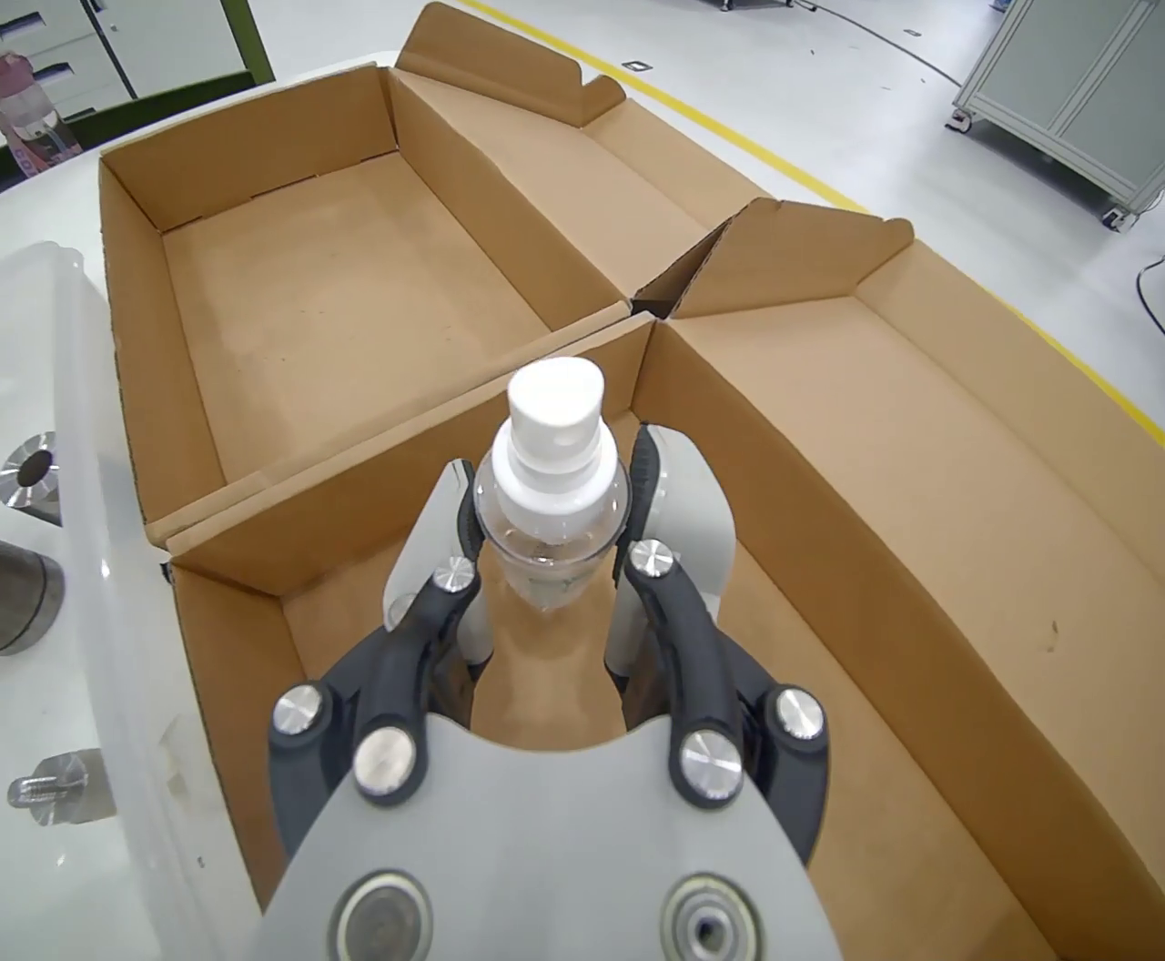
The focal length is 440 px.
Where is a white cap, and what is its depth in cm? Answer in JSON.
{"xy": [556, 459], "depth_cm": 8.4}
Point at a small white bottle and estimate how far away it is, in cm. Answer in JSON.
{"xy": [552, 501], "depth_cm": 9.0}
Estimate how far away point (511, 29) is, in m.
2.077
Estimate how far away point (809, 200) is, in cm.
141.7
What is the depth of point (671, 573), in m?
0.087
